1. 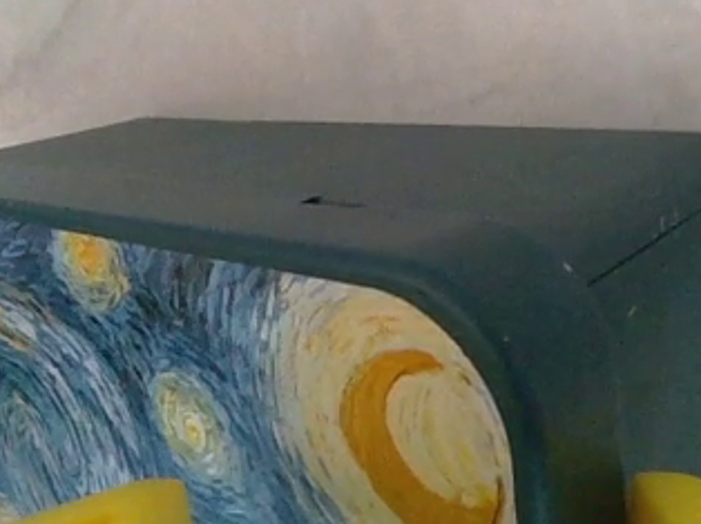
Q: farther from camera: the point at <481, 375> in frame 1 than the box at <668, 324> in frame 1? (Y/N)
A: N
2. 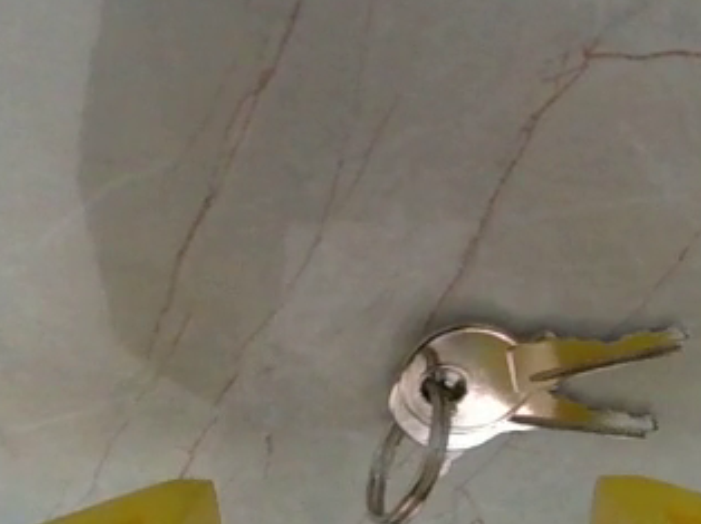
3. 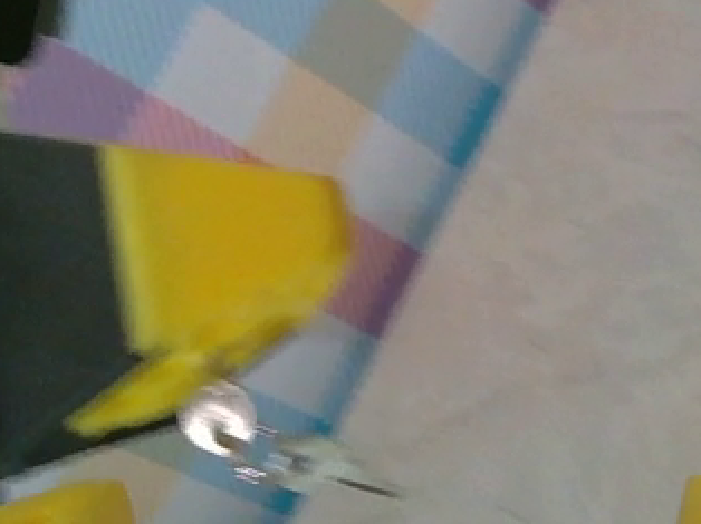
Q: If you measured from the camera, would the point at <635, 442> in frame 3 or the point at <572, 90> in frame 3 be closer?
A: point at <635, 442> in frame 3
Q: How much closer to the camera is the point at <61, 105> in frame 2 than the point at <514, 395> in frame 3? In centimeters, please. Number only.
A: 47.1
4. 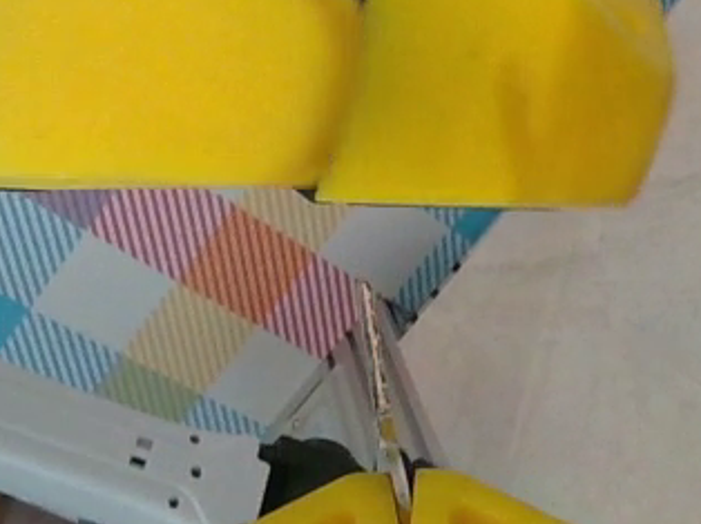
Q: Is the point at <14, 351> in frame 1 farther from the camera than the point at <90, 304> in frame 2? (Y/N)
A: Y
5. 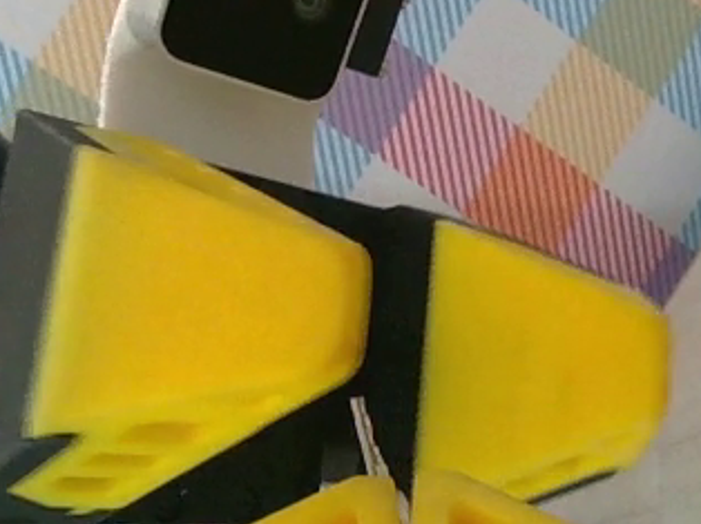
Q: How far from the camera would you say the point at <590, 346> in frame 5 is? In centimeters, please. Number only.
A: 14.1
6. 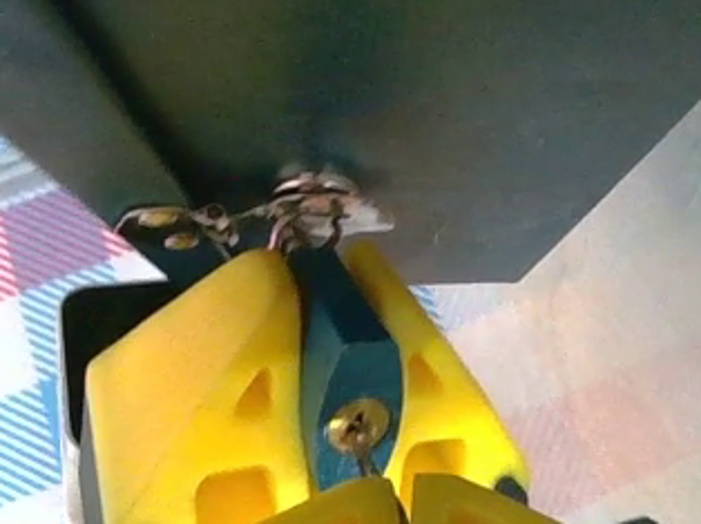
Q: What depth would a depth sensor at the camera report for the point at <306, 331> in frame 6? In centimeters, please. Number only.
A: 11.0
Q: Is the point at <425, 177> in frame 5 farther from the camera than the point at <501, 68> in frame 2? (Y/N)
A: Y
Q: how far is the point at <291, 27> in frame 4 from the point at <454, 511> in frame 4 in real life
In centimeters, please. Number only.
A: 4.8
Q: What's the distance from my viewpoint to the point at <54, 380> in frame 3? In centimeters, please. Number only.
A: 14.9
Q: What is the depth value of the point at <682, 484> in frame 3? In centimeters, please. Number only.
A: 41.8
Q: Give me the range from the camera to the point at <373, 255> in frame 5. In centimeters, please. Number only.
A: 19.3
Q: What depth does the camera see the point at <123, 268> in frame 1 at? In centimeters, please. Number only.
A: 10.9
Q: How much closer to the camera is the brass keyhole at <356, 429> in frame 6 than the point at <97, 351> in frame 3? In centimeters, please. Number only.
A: 3.6
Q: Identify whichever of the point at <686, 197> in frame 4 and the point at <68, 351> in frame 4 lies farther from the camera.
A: point at <68, 351> in frame 4
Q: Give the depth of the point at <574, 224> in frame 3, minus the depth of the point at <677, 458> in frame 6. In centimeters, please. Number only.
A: 30.0
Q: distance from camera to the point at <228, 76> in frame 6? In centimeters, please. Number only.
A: 8.5
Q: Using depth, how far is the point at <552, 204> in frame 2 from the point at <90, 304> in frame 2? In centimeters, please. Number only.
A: 4.9
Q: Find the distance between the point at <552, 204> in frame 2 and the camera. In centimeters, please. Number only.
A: 8.5
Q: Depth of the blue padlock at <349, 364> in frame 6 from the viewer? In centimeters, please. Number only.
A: 10.4
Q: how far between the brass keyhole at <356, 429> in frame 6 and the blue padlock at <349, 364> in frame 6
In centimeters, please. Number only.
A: 1.0
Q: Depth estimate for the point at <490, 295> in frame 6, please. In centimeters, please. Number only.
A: 47.1
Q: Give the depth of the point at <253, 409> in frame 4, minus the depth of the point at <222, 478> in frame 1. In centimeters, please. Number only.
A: 73.1
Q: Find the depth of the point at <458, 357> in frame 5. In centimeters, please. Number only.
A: 16.5
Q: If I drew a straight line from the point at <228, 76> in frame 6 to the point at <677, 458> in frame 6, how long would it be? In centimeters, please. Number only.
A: 23.8
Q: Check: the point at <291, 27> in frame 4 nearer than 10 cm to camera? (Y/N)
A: Y
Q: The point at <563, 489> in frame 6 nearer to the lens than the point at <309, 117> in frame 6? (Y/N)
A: N
